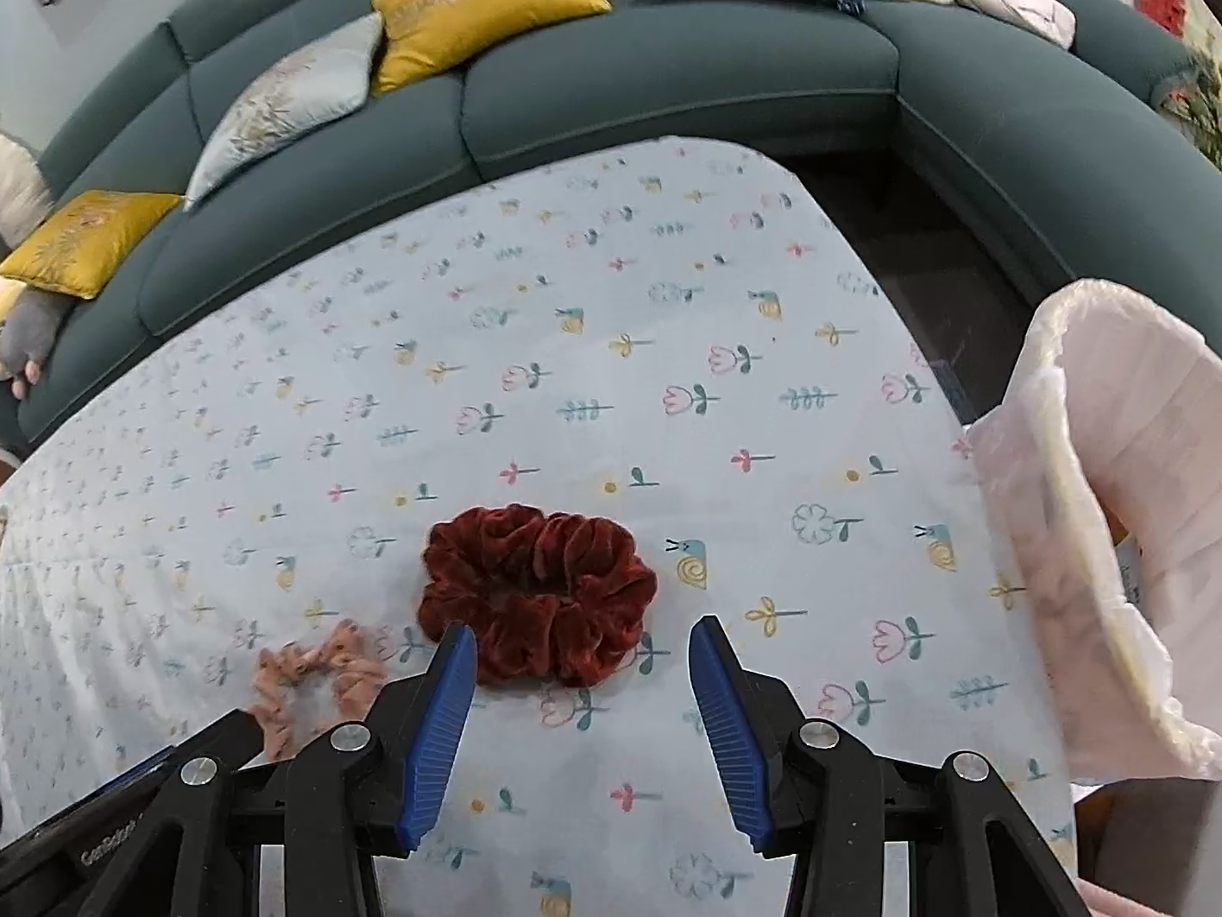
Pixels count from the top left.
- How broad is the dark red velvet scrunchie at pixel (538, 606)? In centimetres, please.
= 5.8
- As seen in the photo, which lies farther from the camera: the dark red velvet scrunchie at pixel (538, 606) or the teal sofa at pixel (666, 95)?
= teal sofa
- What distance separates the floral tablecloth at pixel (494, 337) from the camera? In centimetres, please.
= 26.8
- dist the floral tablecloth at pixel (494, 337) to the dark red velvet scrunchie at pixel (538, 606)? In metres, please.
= 0.157
